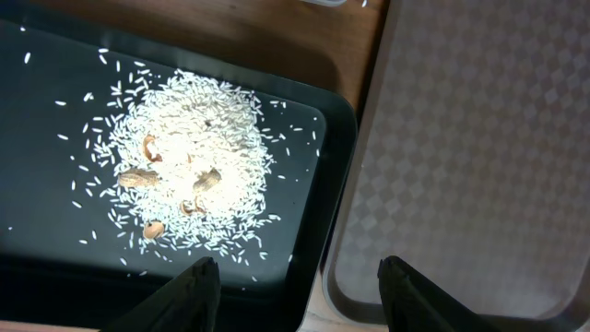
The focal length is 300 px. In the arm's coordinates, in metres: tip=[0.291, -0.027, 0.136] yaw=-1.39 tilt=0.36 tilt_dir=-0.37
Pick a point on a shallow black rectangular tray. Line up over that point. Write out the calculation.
Shallow black rectangular tray: pixel (66, 285)
Going straight down, the gripper lands at: (261, 183)
Error right in the image ≈ -0.142 m
Error up in the image ≈ -0.072 m
Image right, in the arm's axes = (cos(yaw), sin(yaw)) = (cos(-1.39), sin(-1.39)) = (0.180, -0.984)
Image up, in the arm's axes = (-sin(yaw), cos(yaw)) = (0.984, 0.180)
Move = error right × image right + error up × image up = -0.142 × (0.180, -0.984) + (-0.072) × (0.984, 0.180) = (-0.096, 0.127) m
Target = tip + move = (0.291, -0.027) + (-0.096, 0.127) = (0.195, 0.100) m
Length of the move = √((-0.096)² + 0.127²) = 0.159 m
Already lined up (within 0.02 m)? 0.159 ≥ 0.02, so no
